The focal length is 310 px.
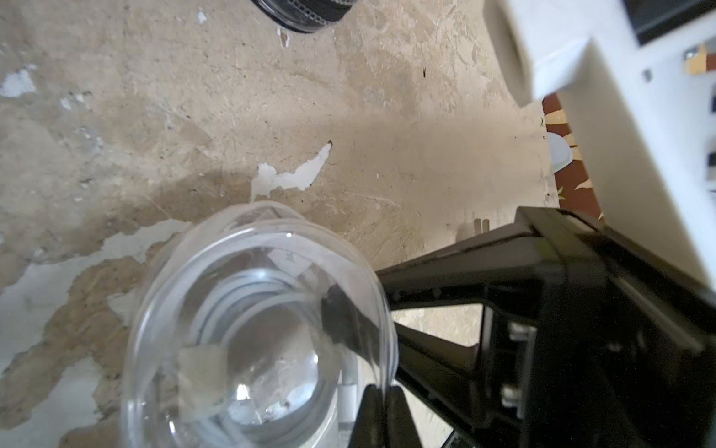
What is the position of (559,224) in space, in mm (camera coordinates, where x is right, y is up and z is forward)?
(71, 0, 102)

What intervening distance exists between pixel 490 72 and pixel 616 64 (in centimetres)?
30.5

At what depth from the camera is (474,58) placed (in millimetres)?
304

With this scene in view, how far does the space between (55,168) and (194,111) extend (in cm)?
4.6

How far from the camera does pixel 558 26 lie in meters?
0.065

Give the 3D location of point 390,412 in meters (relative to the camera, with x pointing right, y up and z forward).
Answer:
(0.009, -0.046, 0.079)

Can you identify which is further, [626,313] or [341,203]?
[341,203]

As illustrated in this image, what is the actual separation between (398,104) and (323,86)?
0.208ft

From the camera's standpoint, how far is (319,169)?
0.164 metres

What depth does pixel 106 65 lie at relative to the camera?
112 millimetres

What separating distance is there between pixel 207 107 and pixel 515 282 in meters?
0.130

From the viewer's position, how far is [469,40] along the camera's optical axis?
11.83 inches

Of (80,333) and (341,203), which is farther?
(341,203)

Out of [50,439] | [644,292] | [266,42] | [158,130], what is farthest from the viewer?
[266,42]

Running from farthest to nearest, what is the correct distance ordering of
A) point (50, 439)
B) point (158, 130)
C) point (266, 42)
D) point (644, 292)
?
1. point (266, 42)
2. point (158, 130)
3. point (50, 439)
4. point (644, 292)

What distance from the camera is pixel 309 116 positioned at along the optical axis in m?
0.164

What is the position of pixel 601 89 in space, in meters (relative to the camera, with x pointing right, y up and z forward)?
(0.057, 0.029, 0.068)

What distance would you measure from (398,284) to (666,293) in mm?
68

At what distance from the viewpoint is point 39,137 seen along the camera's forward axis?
100 mm

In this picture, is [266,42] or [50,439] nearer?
[50,439]

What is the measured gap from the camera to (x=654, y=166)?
0.062m

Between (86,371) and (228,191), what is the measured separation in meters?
0.070

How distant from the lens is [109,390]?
10.2cm
